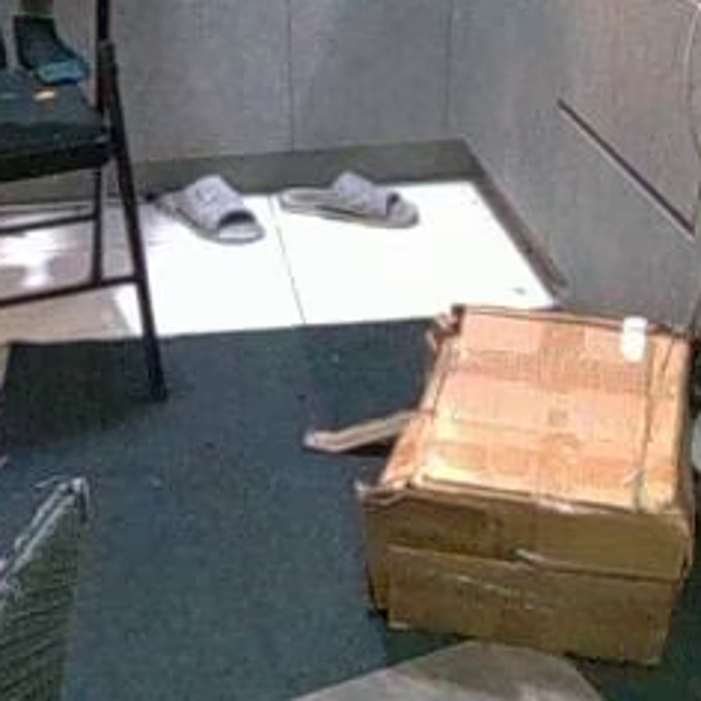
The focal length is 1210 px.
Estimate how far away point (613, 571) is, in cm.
106.0
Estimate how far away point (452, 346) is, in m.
1.260
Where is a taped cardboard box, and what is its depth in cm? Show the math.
Pixel: (530, 503)
Endpoints: (392, 456), (689, 498)
Size in the image = sqrt((689 - 392)**2 + (498 - 456)**2) = 300 px
Actual size ~ 26.4 cm
Distance from the camera = focal length * actual size / size in the image = 1210 * 26.4 / 300 = 106.5 cm
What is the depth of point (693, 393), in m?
1.214
